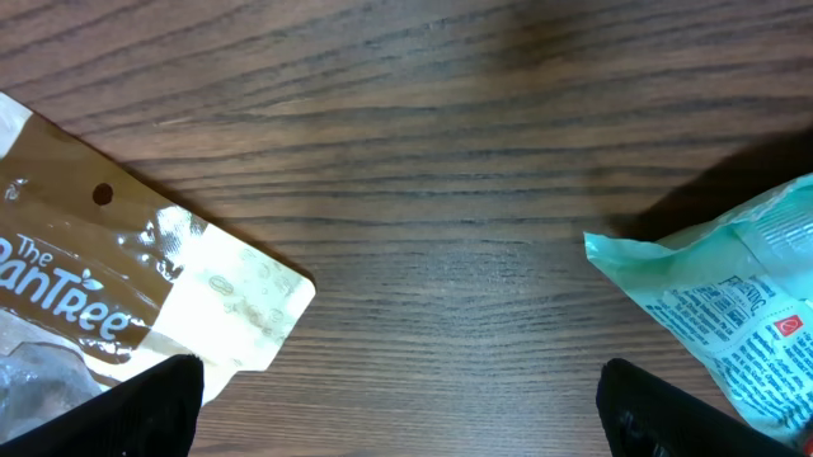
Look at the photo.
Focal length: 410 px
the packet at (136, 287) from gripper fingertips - 4.6 inches
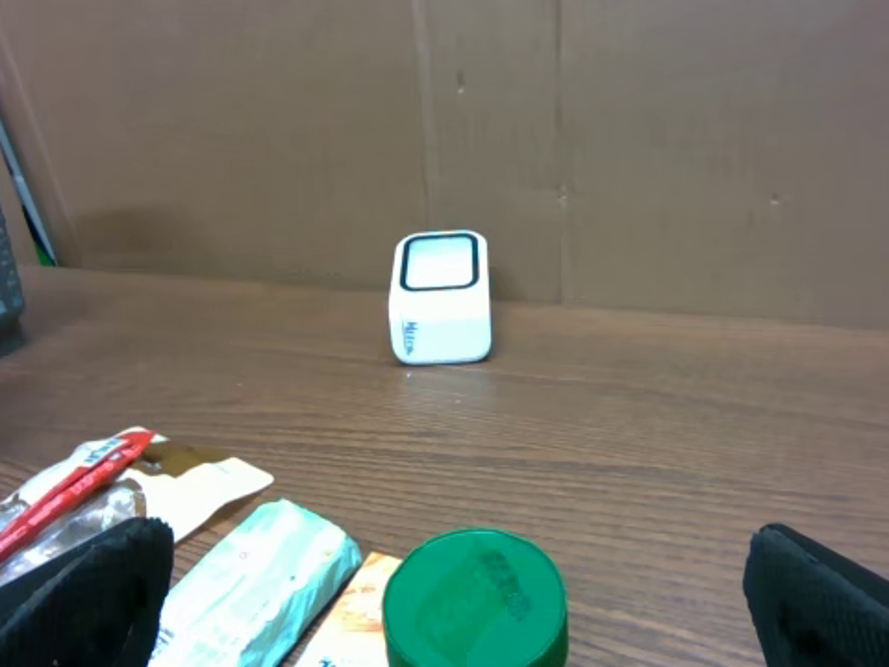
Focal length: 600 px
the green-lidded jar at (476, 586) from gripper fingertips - 5.3 inches
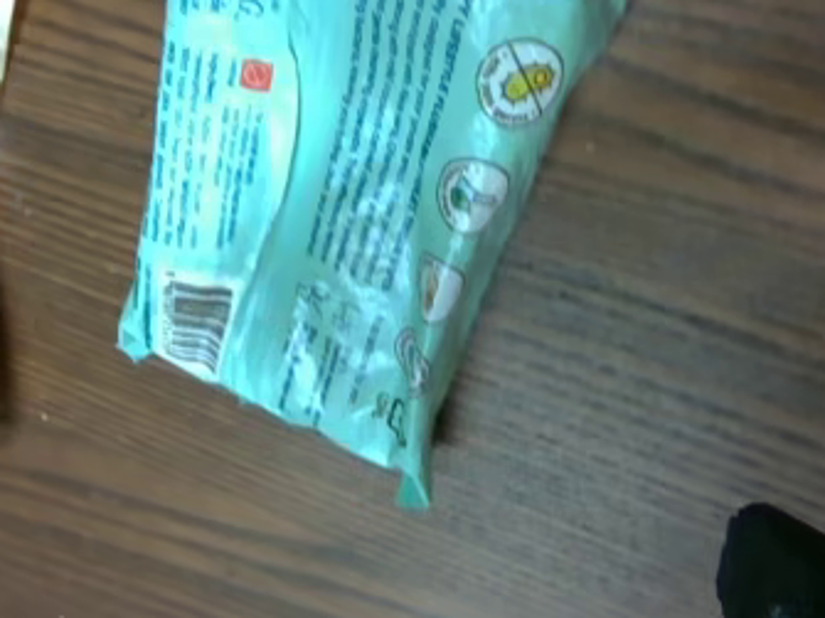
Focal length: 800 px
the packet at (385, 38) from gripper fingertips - 2.7 inches
